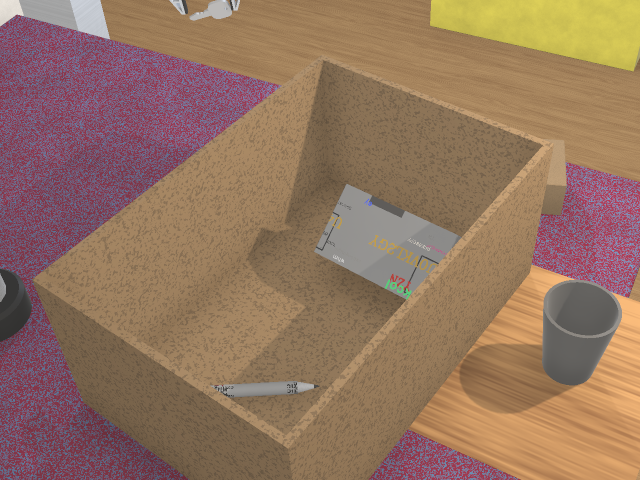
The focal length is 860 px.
Q1. Estimate how far the key located at <214, 10> lies from the box located at <383, 242> in the physical scene.
A1. 33.3 centimetres

Q2. Estimate how far the marker located at <263, 388> lies from the surface at <159, 470> in the physical scene.
A2. 11.5 centimetres

Q3. Estimate how far the cup located at <580, 317> lies from the surface at <286, 204> in the physical scene.
A3. 33.1 centimetres

Q4. Estimate how far the surface at <277, 250> lies from the surface at <369, 374> in the physical scene.
A4. 31.8 centimetres

Q5. Estimate how far the surface at <229, 335> lies from the surface at <237, 313> in the physical scene.
A5. 2.8 centimetres

